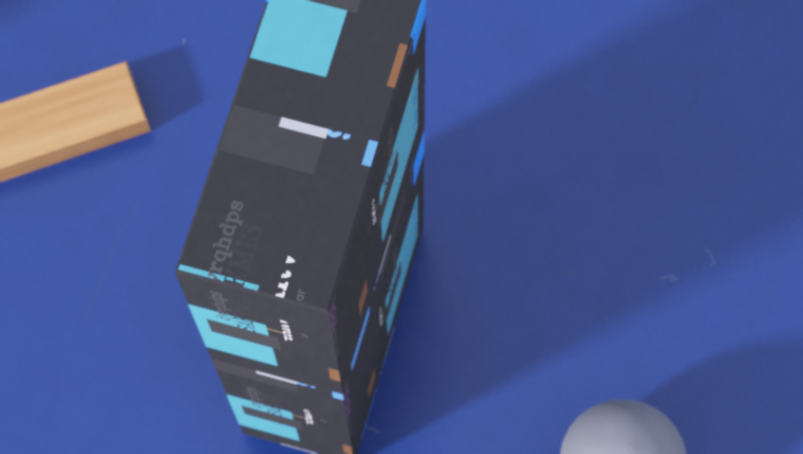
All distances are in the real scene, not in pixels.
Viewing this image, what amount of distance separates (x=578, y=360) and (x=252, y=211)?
7.88 inches

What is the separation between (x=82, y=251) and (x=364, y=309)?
0.154 metres

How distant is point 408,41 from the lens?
0.437m

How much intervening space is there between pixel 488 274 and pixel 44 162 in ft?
0.514

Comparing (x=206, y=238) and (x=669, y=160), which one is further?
(x=669, y=160)

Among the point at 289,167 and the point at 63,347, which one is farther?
the point at 63,347

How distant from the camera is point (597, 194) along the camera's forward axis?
2.009 ft

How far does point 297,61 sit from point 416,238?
0.540ft

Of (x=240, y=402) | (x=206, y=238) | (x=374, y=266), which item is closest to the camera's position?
(x=206, y=238)

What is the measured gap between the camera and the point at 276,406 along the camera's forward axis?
1.738 feet

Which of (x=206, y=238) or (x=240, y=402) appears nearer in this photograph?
(x=206, y=238)

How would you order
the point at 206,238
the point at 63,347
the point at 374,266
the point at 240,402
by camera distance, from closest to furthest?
the point at 206,238
the point at 374,266
the point at 240,402
the point at 63,347

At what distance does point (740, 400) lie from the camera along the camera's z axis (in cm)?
58.8

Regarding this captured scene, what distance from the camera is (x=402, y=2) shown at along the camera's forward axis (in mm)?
441

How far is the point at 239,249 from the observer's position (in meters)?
0.420

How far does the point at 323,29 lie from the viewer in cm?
43.8

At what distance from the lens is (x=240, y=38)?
0.632m

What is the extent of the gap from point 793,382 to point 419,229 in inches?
5.24

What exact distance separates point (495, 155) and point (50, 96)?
15.4 cm

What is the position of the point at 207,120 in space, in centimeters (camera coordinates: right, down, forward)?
(-6.7, -3.7, 62.2)

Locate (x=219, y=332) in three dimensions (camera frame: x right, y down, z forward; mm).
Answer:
(-47, 27, 463)

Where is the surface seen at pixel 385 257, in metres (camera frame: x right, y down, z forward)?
(-0.004, 0.009, 0.510)

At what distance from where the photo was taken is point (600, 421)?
551 millimetres
